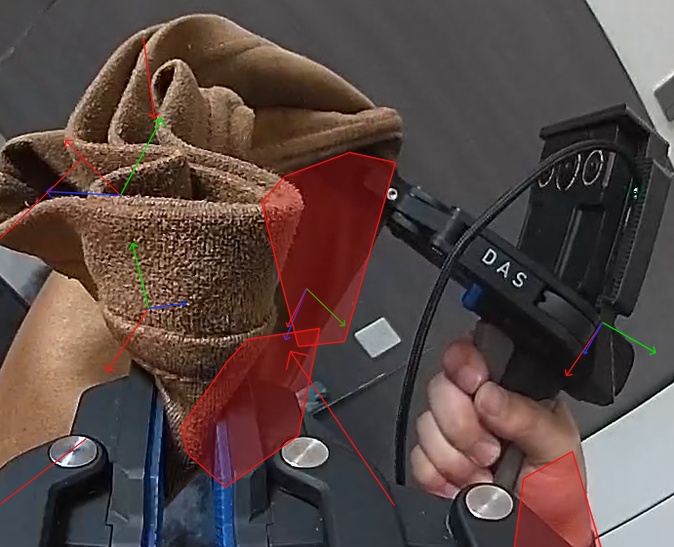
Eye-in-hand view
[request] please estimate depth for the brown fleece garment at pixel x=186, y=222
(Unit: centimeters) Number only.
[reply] 8.9
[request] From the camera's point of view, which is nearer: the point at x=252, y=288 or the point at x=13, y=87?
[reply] point at x=252, y=288
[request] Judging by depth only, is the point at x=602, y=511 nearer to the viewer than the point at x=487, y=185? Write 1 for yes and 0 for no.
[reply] 0
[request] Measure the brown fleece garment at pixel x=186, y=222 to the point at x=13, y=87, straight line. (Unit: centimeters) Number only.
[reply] 121.9
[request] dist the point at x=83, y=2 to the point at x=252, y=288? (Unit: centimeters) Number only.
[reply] 111.5
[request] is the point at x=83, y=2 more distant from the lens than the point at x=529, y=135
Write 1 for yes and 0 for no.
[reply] 0
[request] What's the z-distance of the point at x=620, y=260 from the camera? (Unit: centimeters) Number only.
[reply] 24.2
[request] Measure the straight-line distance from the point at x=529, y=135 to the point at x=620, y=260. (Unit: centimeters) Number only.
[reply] 98.7
